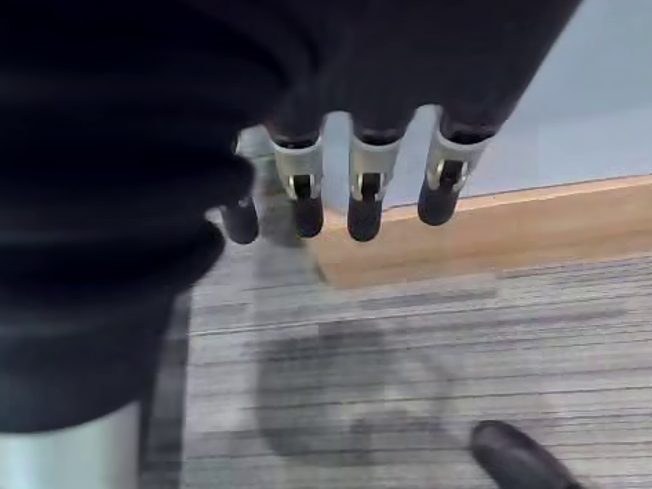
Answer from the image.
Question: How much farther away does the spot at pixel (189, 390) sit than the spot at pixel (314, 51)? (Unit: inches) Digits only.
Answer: 22.2

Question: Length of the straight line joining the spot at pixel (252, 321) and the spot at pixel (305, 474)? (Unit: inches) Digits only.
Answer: 9.1

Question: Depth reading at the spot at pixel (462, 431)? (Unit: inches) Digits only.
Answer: 22.0

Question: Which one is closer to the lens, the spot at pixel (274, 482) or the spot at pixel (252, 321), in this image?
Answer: spot at pixel (274, 482)

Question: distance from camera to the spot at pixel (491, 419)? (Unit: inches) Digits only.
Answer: 22.4

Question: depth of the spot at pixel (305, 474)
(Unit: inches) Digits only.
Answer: 22.3

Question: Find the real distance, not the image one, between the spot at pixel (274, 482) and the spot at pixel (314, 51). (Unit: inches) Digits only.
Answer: 24.0

